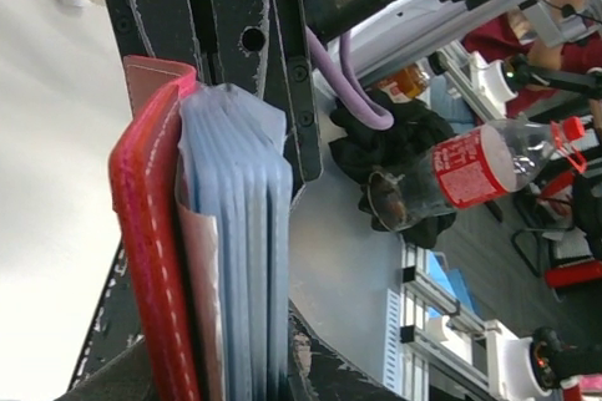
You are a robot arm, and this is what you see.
The gap between the jaw tips and the red cover seen at column 146, row 245 is about 8.5 centimetres.
The gap from the gripper tips to the stacked sleeves seen at column 241, row 233 is around 7.9 centimetres.
